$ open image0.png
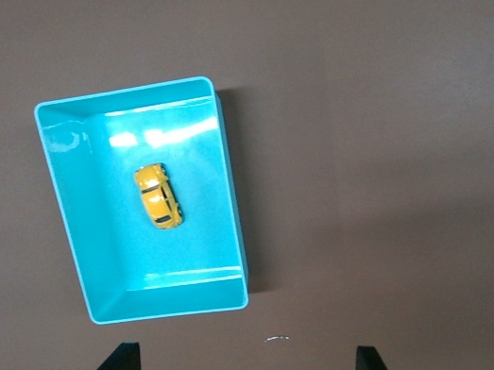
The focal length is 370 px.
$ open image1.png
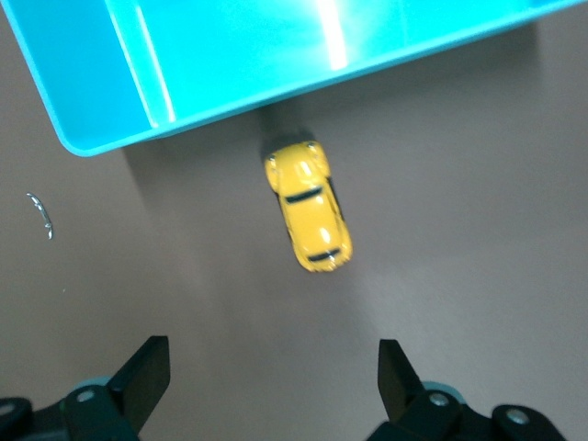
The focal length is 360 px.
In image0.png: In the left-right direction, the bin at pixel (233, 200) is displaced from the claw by 48 millimetres to the left.
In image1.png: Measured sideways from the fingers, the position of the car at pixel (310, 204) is 20 millimetres to the right.
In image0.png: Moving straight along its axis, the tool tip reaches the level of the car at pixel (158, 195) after 404 millimetres.
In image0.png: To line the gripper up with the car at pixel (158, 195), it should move 165 millimetres to the left and 78 millimetres up.
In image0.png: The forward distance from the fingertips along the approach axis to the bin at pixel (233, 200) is 399 millimetres.
